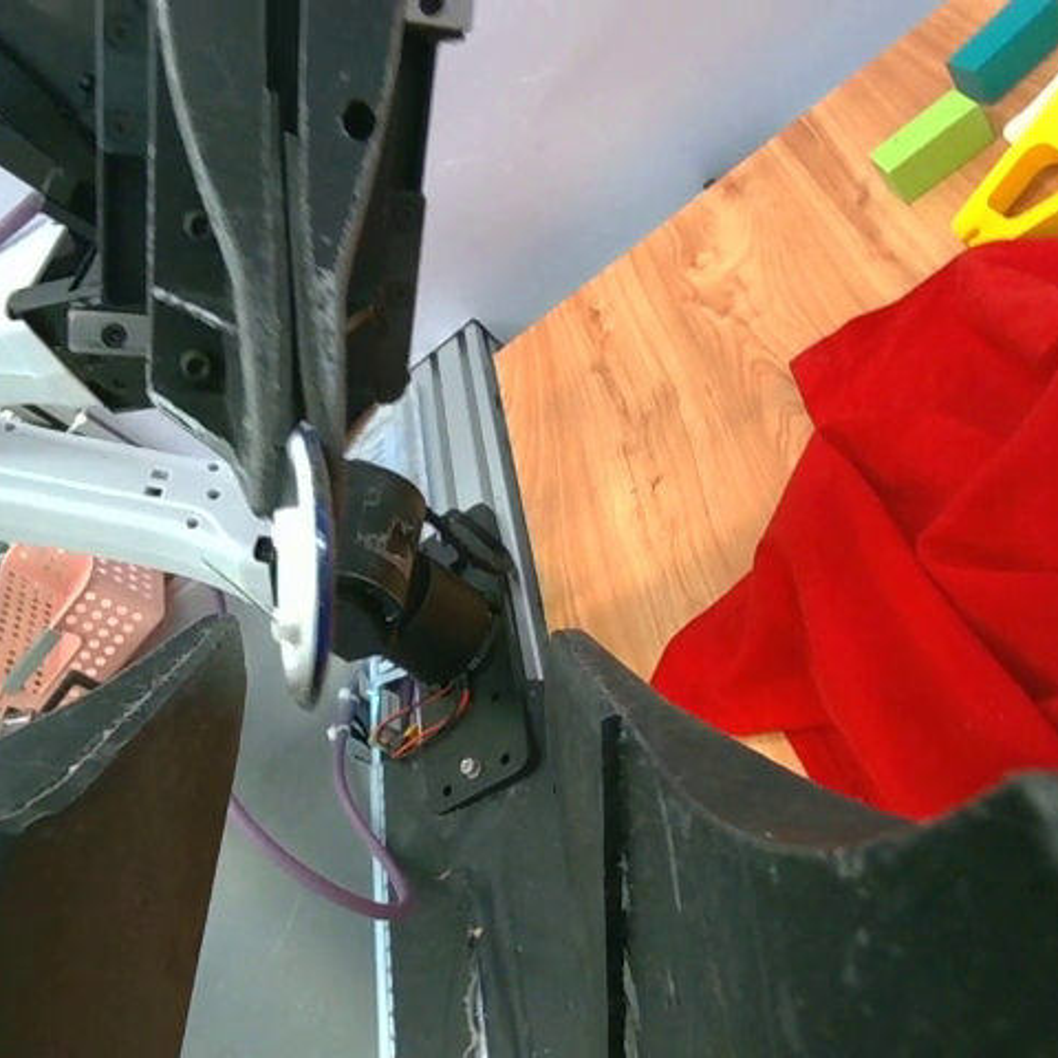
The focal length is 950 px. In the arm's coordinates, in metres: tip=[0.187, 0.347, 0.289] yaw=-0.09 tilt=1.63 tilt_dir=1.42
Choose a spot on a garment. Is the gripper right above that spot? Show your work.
Garment: at (1052, 589)
Where the gripper would land: (391, 637)
Gap right in the picture: about 0.081 m
Gap up in the picture: about 0.110 m
Picture right, in the arm's axes = (cos(yaw), sin(yaw)) = (cos(-0.09), sin(-0.09)) = (0.996, -0.090)
Picture up, in the arm's axes = (-sin(yaw), cos(yaw)) = (0.090, 0.996)
Move = gap right * picture right + gap up * picture up = 0.081 * (0.996, -0.090) + 0.110 * (0.090, 0.996) = (0.091, 0.102) m
New position = tip + move = (0.187, 0.347) + (0.091, 0.102) = (0.278, 0.449) m
Length of the move = sqrt(0.091^2 + 0.102^2) = 0.137 m
Lined up (within 0.02 m)? 0.137 >= 0.02, so no
